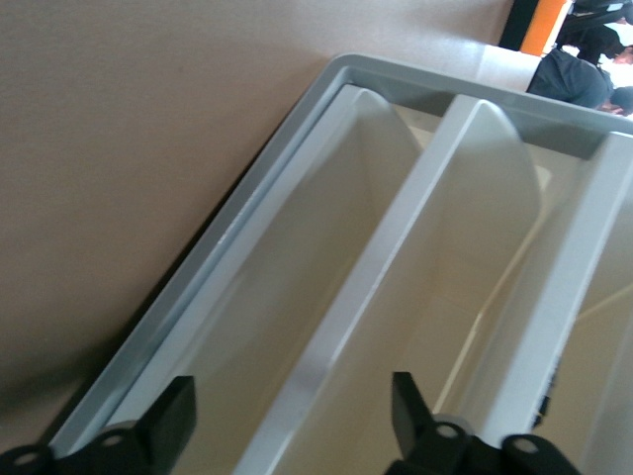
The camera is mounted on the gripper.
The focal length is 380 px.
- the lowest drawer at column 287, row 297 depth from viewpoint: 22 cm.
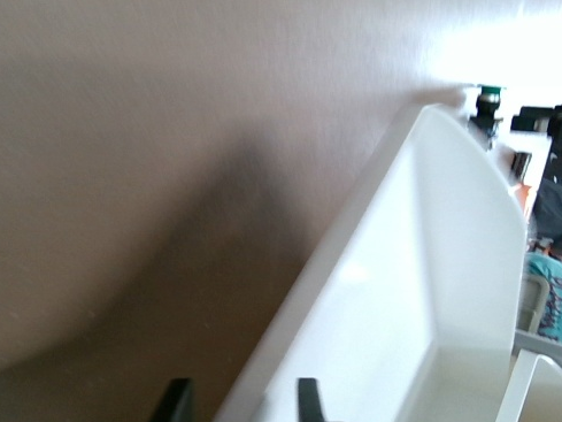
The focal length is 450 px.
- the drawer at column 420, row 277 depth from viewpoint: 32 cm.
